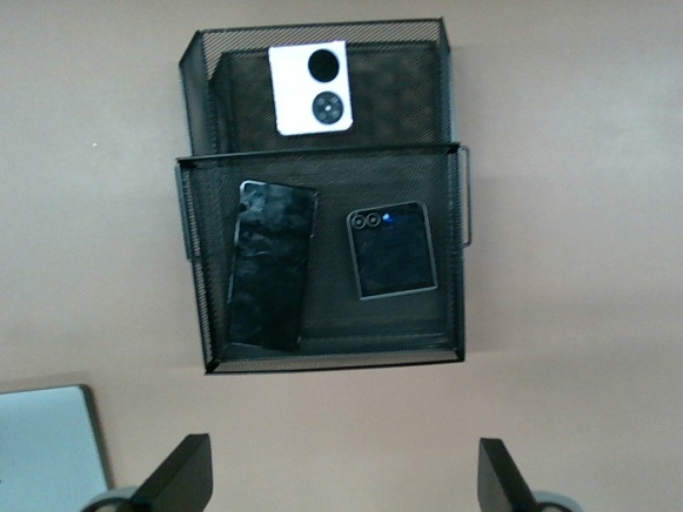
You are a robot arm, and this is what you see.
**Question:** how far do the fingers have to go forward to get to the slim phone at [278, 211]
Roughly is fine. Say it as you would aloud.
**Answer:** Twenty-seven centimetres

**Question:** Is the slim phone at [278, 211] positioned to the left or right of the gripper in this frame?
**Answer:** Left

